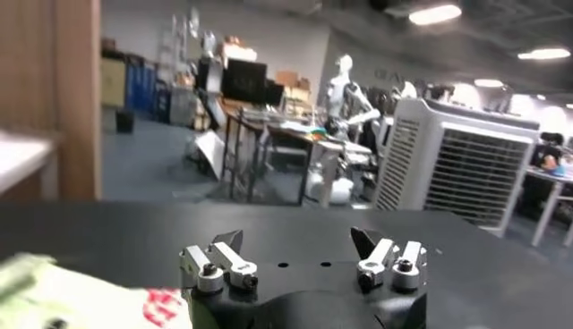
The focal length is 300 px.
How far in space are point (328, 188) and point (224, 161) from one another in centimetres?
178.9

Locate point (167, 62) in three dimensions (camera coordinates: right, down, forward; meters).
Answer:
(-2.966, -2.574, 7.276)

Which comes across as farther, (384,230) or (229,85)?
(229,85)

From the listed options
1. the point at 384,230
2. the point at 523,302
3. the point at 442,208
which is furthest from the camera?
the point at 442,208

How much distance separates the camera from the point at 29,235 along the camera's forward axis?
423 millimetres

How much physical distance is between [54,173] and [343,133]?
2280mm

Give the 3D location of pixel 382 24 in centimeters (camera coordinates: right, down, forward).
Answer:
(241.6, -356.3, 738.3)

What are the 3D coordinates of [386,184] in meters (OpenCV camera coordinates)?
(0.551, 0.105, 1.633)

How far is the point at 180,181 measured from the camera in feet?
10.00

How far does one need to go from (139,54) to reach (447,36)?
7626 millimetres

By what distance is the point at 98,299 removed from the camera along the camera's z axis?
310 millimetres

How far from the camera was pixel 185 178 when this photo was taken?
3136 mm

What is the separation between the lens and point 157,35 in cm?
706.6

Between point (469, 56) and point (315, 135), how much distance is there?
7.48 metres

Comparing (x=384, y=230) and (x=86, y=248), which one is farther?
(x=384, y=230)

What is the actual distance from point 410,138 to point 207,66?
2.18 metres

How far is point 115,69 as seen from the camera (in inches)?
265.15

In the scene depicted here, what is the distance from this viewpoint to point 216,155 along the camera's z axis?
338.6cm

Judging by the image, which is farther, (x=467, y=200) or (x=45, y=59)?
(x=467, y=200)

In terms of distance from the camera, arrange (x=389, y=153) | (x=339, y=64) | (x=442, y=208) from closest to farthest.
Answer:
(x=442, y=208) → (x=389, y=153) → (x=339, y=64)

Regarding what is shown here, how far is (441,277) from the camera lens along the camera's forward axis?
1.699 ft

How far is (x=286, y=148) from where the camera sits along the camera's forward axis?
4220mm

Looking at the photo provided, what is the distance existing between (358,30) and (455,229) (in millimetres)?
7753
